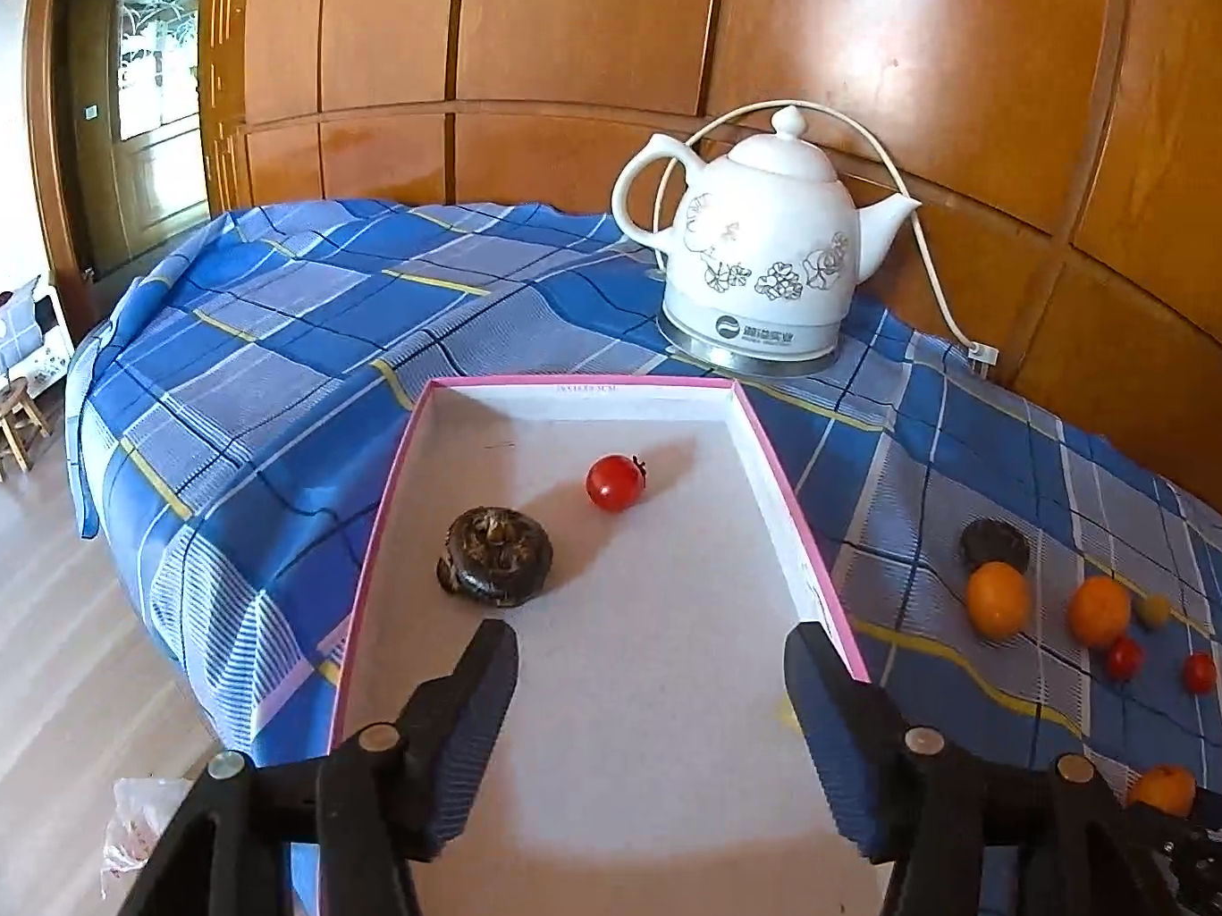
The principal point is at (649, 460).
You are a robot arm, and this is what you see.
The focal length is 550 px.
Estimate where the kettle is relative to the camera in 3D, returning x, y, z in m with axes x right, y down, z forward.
[0.081, -0.160, 0.340]
